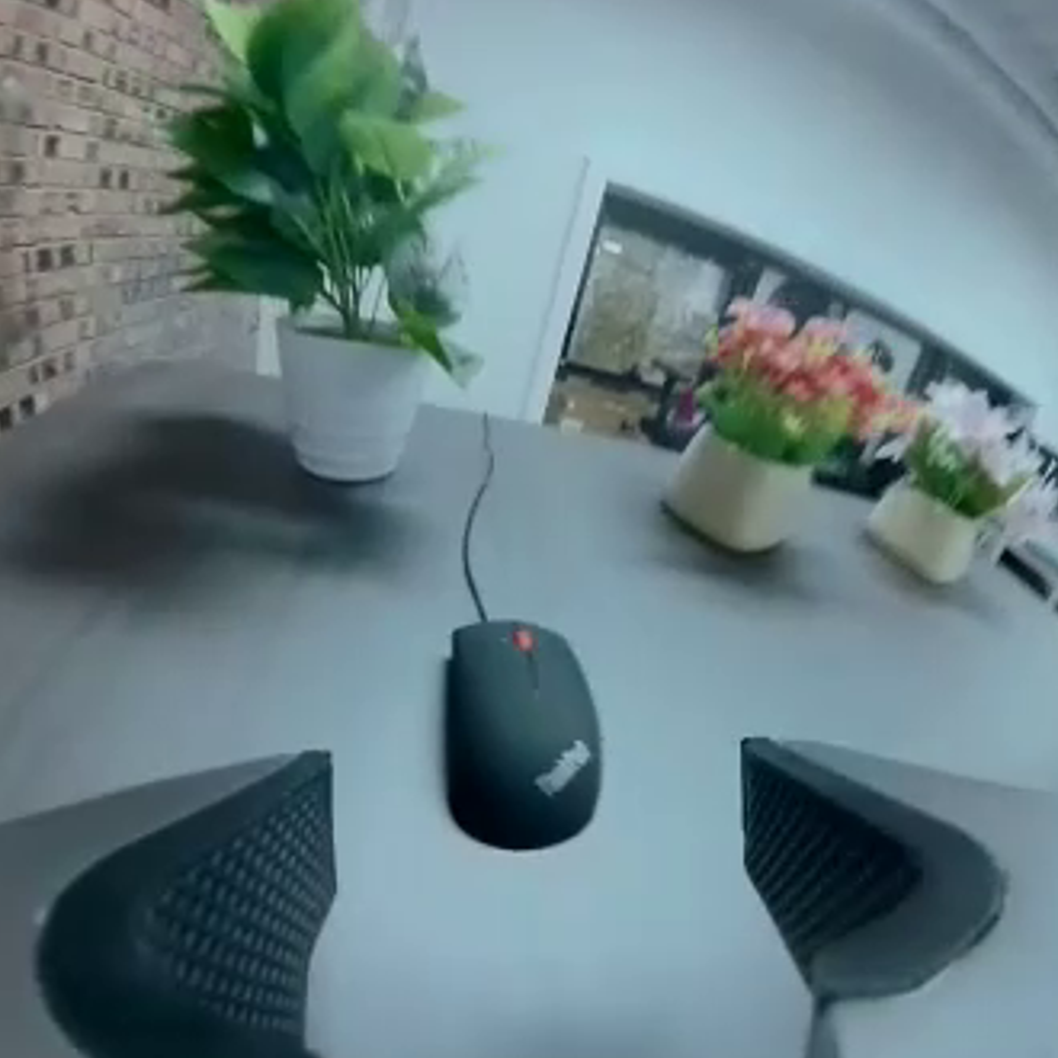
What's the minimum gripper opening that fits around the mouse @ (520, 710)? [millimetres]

About 60 millimetres

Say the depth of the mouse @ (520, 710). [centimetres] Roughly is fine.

About 19 centimetres

